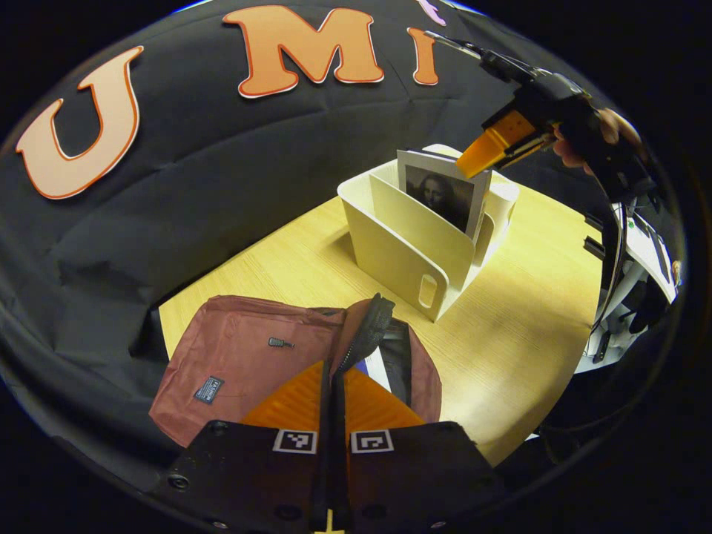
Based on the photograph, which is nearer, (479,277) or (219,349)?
(219,349)

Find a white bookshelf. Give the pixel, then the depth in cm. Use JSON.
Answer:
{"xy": [404, 245], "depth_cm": 32.5}

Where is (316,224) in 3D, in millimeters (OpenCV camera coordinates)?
(-103, -129, 614)

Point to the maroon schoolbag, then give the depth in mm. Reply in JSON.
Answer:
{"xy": [237, 356], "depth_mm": 275}

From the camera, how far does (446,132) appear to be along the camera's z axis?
0.786 meters

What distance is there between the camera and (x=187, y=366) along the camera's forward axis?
0.252 metres

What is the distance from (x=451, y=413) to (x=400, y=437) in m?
0.304

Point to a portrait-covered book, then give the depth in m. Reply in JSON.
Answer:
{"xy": [441, 194], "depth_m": 0.358}

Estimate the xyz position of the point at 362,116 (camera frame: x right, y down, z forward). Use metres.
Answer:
(0.032, -0.437, 0.498)

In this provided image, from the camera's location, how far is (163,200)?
31.9cm

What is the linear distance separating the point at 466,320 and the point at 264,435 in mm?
391

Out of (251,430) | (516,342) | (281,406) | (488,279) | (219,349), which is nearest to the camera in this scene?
(251,430)

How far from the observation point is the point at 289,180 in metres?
0.509

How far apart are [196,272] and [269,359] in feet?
1.240

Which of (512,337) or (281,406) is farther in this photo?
(512,337)

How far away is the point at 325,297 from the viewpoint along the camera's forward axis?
0.456 m

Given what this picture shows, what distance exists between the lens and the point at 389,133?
603 millimetres

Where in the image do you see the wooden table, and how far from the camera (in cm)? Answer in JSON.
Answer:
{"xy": [519, 334], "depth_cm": 34.1}

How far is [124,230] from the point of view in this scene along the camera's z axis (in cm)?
28.4

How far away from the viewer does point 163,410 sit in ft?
0.579

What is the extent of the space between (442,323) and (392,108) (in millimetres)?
632
